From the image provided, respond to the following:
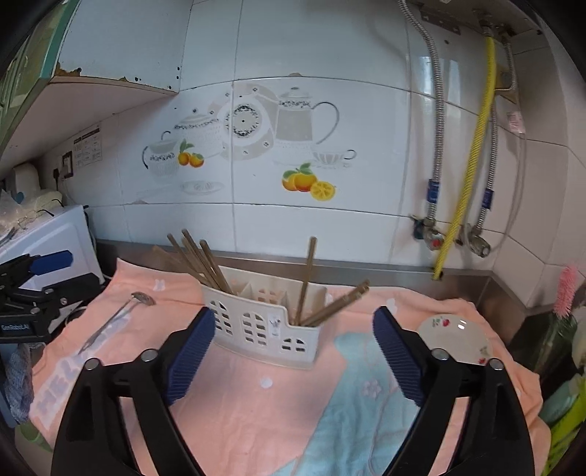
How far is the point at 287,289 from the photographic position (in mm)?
350

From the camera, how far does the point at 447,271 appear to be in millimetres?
420

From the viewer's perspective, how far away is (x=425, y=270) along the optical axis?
427 millimetres

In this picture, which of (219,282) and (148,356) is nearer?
(148,356)

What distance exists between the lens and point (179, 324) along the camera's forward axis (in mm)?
413

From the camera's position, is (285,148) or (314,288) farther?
(285,148)

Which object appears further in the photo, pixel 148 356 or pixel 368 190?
pixel 368 190

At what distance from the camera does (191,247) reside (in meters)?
0.261

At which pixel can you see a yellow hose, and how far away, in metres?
[473, 161], 0.279 metres

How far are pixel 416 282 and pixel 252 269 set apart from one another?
353mm

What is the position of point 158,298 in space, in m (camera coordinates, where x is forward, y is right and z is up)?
(0.466, -0.322, -0.119)

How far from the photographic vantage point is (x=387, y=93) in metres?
0.306

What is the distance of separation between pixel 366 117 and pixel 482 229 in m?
0.357

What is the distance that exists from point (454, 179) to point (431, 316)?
29.5 centimetres

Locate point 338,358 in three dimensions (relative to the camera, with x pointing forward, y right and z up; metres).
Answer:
(0.366, 0.084, -0.197)

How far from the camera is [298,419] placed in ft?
0.849

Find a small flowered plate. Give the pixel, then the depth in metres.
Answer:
[454,338], 0.359 metres

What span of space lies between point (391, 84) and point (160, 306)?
662mm

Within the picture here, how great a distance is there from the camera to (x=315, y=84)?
31.7 cm
